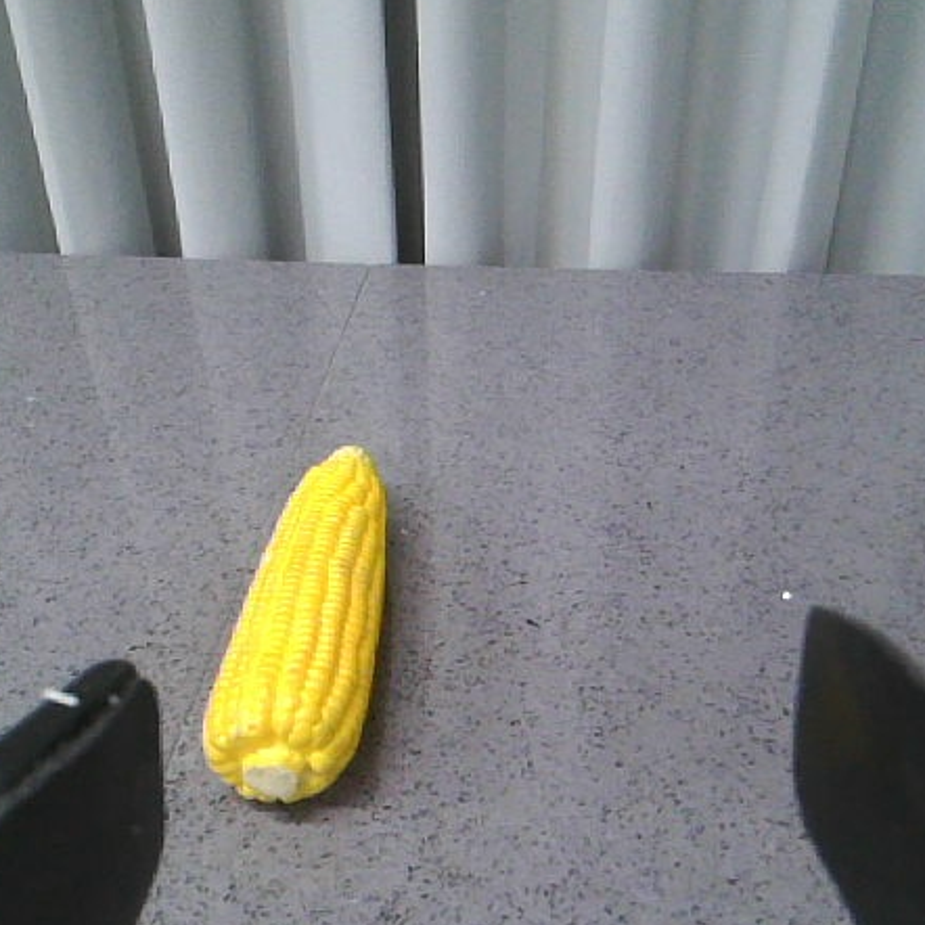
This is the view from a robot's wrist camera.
A grasp on the corn at (306,622) requires a jaw opening of about 50 mm.
The camera is separated from the corn at (306,622) by 348 mm.
